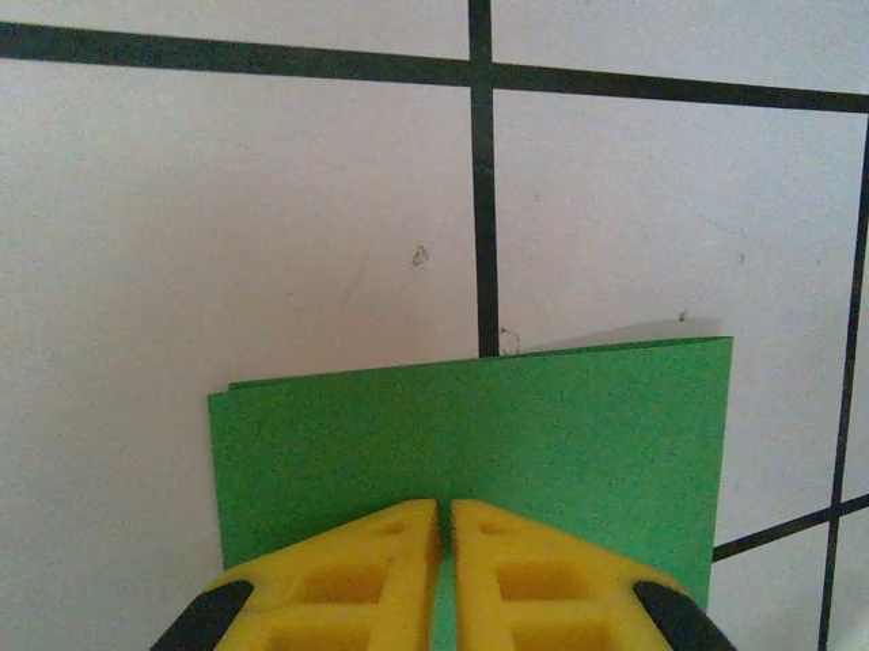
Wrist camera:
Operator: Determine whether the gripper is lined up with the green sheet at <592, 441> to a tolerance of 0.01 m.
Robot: no
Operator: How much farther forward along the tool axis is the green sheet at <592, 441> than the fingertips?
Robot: 12 mm
